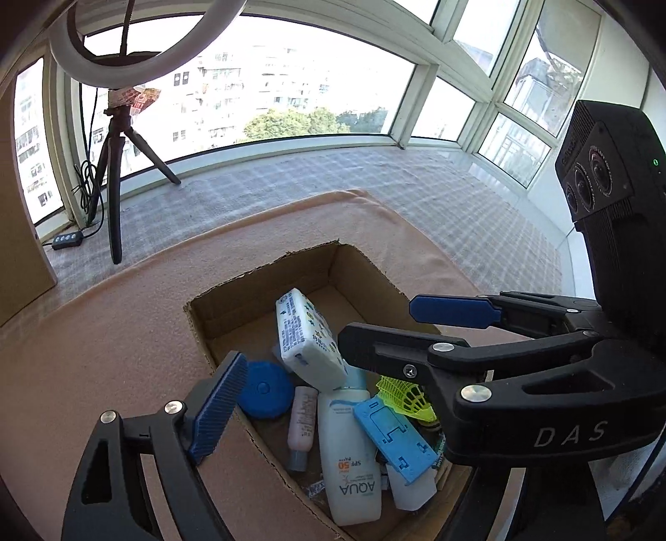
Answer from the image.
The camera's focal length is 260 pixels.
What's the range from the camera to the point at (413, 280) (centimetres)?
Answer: Around 34.0 cm.
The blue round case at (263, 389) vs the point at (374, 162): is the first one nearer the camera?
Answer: yes
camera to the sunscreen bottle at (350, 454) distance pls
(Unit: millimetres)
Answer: The depth is 156 mm.
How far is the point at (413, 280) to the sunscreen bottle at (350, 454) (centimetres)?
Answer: 24.5 cm or so.
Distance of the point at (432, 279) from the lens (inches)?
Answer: It's 13.8 in away.
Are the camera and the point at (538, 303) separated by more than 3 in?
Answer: yes
